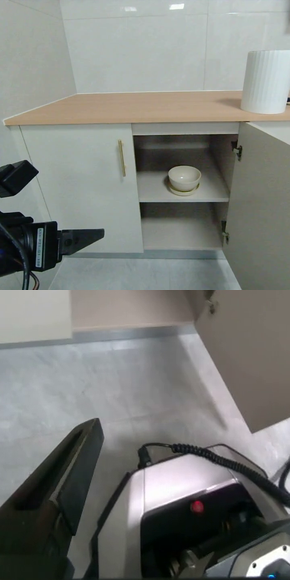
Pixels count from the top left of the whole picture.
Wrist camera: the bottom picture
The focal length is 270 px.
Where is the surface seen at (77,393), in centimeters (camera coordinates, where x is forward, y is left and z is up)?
(83.9, 19.4, 12.1)

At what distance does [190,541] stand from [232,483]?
0.165 meters

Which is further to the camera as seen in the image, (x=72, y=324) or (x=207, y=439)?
(x=207, y=439)

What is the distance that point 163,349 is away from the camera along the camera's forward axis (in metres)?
0.934

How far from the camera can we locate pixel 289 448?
966 mm

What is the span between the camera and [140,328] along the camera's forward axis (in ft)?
2.603

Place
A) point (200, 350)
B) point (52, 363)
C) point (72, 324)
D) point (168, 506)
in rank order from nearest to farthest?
point (168, 506)
point (72, 324)
point (52, 363)
point (200, 350)

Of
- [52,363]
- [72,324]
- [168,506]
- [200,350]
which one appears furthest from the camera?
[200,350]

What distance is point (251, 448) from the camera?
0.934 m

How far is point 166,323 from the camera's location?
80.3 centimetres

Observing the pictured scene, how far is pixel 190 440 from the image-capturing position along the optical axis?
882 mm

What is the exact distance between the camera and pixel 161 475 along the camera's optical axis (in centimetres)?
58.7

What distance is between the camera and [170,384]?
0.919 m

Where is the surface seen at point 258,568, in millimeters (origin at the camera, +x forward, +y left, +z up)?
(376, -167, -197)

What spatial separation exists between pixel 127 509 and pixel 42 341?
21.86 inches

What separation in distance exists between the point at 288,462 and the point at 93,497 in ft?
2.291

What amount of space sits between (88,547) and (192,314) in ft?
2.404

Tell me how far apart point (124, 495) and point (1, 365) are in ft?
1.717

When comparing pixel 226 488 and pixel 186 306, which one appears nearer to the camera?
pixel 226 488

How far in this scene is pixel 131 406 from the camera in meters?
0.870

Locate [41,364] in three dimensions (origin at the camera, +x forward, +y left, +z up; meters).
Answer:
(0.828, 0.290, 0.201)

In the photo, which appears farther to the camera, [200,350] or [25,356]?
[200,350]

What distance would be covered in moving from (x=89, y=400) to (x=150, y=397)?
186 millimetres
